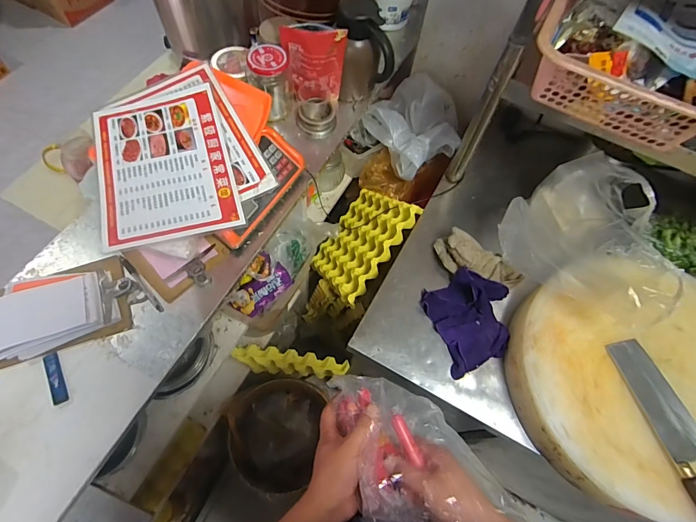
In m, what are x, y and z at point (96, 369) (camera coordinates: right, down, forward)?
(-0.407, 0.176, 0.596)

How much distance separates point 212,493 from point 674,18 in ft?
5.45

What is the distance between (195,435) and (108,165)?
76.2cm

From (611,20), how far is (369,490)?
0.78 metres

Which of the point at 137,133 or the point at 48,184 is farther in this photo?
the point at 48,184

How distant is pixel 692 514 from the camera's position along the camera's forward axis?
1.976ft

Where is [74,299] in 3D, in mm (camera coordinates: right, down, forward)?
(-461, 67, 625)

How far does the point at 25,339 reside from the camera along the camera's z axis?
1.976 ft

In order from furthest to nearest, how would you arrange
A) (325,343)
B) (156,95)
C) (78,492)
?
(325,343) → (156,95) → (78,492)

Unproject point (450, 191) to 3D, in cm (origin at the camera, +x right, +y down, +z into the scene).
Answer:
(25.4, -16.9, 96.9)

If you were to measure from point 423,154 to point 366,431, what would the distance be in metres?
0.71

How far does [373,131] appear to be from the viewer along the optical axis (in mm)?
1061

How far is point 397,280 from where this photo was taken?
2.782ft

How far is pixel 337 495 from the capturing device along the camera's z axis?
0.44 metres

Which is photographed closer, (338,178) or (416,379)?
(416,379)

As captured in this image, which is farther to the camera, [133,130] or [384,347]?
[384,347]

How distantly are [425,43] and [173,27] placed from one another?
2.776ft

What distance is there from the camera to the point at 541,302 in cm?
74.4

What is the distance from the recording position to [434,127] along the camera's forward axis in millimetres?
1032

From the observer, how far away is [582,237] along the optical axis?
0.72 meters

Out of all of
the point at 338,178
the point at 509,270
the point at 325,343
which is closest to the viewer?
the point at 509,270

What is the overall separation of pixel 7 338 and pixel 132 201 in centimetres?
30.8

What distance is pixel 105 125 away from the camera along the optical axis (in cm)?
66.0
